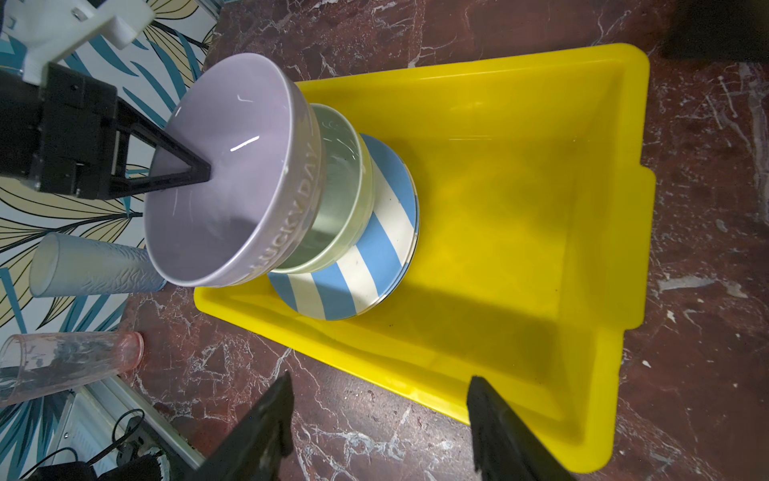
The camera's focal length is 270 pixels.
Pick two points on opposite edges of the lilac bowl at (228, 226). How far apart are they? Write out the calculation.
Real size ≈ 14.1 cm
Edges: (207, 286), (272, 62)
Apparent size = sqrt((272 - 207)^2 + (286 - 62)^2) = 233 px
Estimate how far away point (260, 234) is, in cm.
15.2
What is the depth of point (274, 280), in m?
0.325
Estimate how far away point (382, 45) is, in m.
0.377
